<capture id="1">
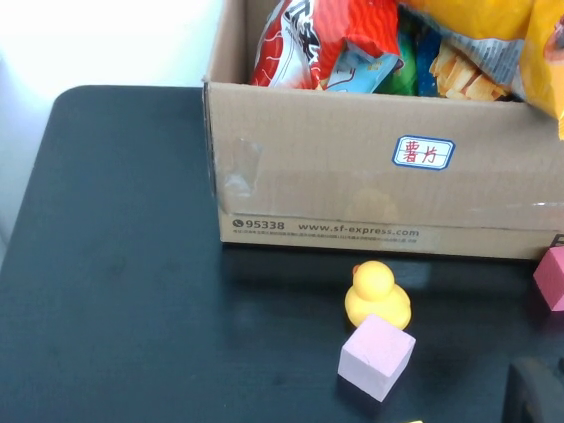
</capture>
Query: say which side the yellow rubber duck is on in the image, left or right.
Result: Right
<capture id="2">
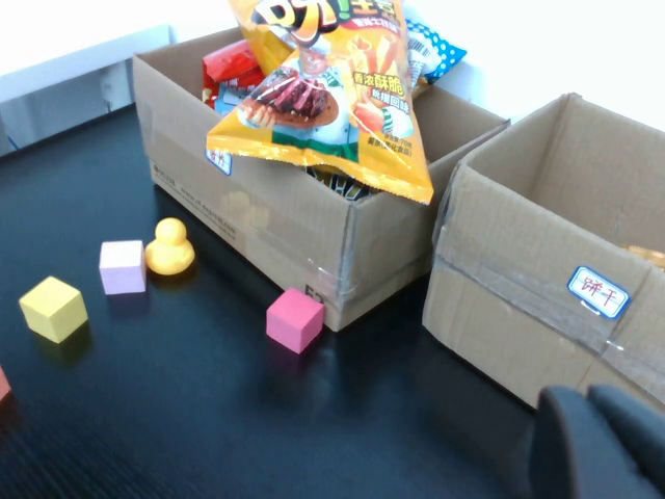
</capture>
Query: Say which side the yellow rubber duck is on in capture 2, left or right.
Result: Left
